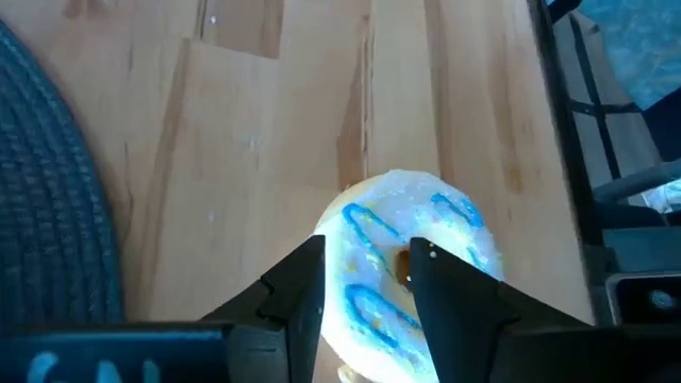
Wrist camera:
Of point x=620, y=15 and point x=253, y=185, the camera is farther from point x=620, y=15.
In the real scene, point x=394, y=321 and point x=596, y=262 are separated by 0.15m, point to point.
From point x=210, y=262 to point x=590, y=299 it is 0.20m.
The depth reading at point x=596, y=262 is 0.20m.
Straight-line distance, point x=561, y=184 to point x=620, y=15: 1.70m.
